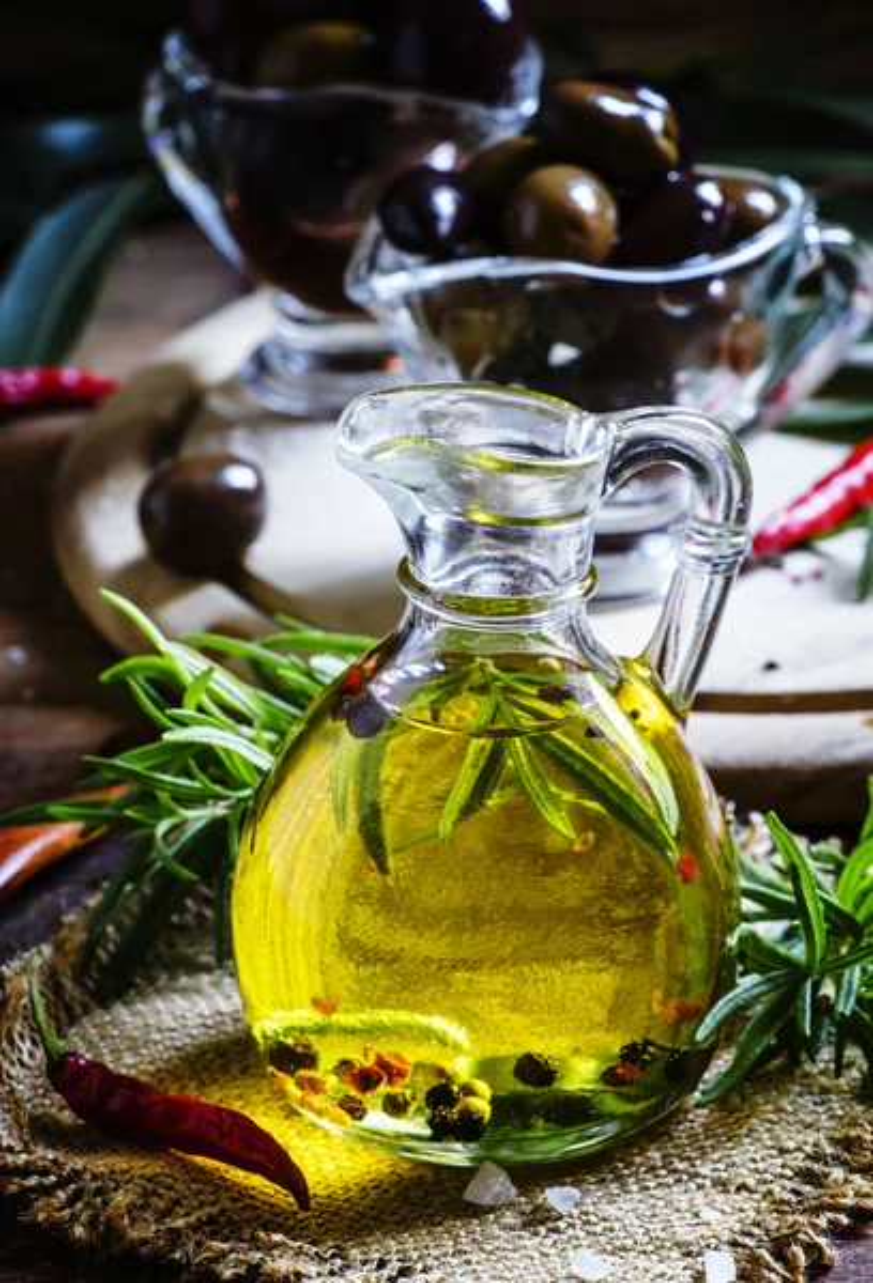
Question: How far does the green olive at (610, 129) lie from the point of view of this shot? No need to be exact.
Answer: 21 inches.

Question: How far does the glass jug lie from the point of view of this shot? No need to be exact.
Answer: 15 inches.

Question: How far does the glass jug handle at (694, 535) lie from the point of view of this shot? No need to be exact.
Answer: 16 inches.

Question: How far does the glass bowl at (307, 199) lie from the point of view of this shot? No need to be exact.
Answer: 24 inches.

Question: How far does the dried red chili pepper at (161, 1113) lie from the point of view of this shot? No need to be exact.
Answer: 16 inches.

